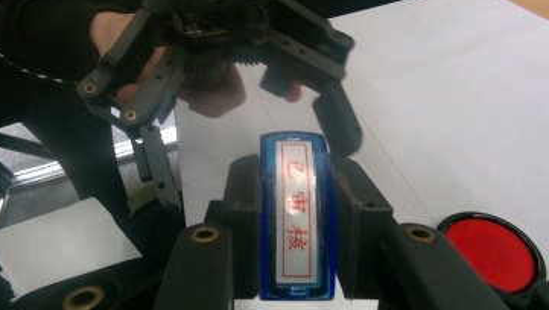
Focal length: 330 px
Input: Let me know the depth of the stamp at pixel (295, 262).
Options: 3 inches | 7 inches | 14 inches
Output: 3 inches
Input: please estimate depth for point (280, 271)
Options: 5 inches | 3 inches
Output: 3 inches
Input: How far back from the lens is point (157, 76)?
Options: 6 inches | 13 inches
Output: 6 inches
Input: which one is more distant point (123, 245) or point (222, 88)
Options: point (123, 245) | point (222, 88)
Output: point (123, 245)
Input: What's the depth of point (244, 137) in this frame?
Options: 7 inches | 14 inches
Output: 14 inches
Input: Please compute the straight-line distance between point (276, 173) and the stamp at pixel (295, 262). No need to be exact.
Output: 1 inch
